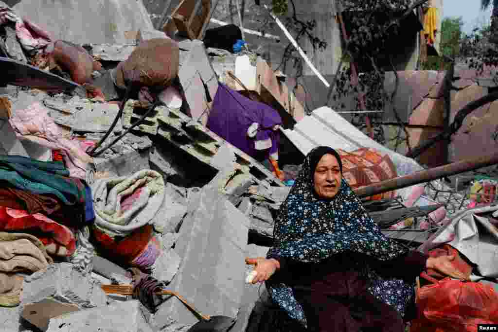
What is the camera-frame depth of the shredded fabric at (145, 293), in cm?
345.3
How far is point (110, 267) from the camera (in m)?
3.801
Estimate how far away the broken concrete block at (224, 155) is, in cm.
596.5
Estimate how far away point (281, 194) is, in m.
6.002
